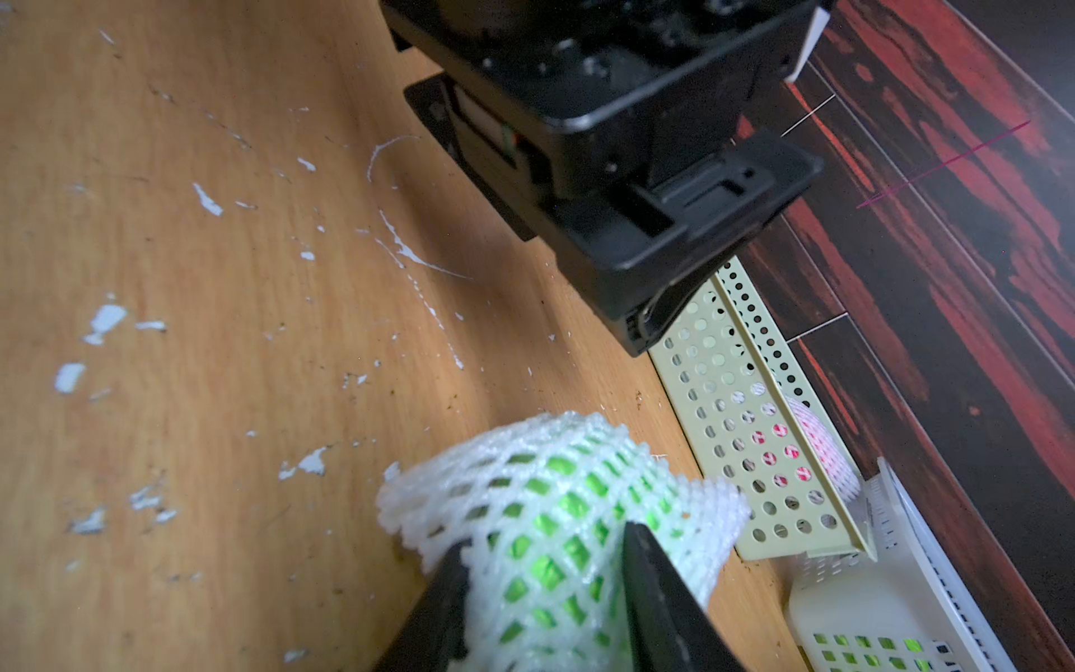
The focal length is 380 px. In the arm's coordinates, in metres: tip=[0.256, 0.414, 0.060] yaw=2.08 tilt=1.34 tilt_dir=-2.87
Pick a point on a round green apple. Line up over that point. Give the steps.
Round green apple: pixel (561, 465)
Going straight down, the gripper lands at: (546, 546)
Error right in the picture ~ -0.004 m
Error up in the picture ~ 0.016 m
Picture right, in the arm's axes = (cos(yaw), sin(yaw)) = (cos(2.08), sin(2.08)) = (-0.487, 0.873)
Picture up, in the arm's axes = (-sin(yaw), cos(yaw)) = (-0.873, -0.487)
Move = error right * picture right + error up * picture up = -0.004 * (-0.487, 0.873) + 0.016 * (-0.873, -0.487) = (-0.012, -0.011) m
New position = tip + move = (0.256, 0.414) + (-0.012, -0.011) = (0.244, 0.403) m
Distance to move = sqrt((-0.012)**2 + (-0.011)**2) = 0.016 m
Lined up before moving (within 0.02 m)? 0.016 < 0.02, so yes
